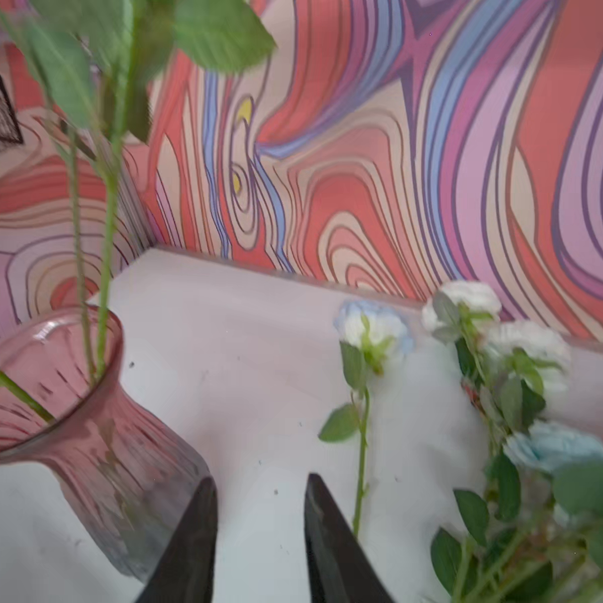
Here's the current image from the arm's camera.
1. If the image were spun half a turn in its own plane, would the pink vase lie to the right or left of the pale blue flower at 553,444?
right
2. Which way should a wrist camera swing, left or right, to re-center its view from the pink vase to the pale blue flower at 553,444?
right
